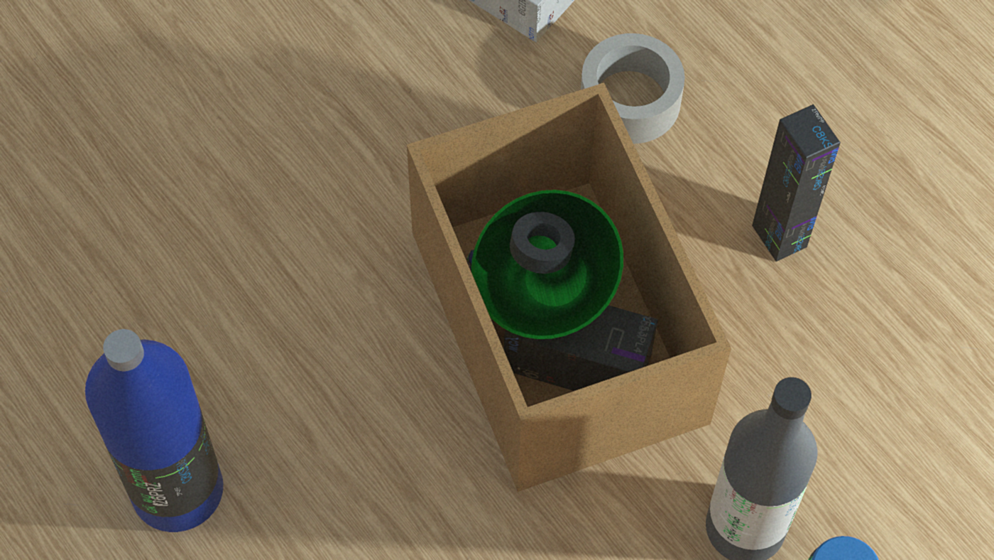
(1) Depth to the box @ (795, 182), please. Round it.
Solution: Approximately 6 ft.
(2) How much distance separates the camera from the bottle @ (155, 431)? Round it.
Solution: The depth is 5 ft.
(3) With the gripper opened to 0.11 ft, will the roll of tape @ (538, 256) fit between the fingers? (Y/N)
Solution: N
(4) Before the grasp: does the box @ (795, 182) fit within a 0.1 ft grip aperture? (Y/N)
Solution: N
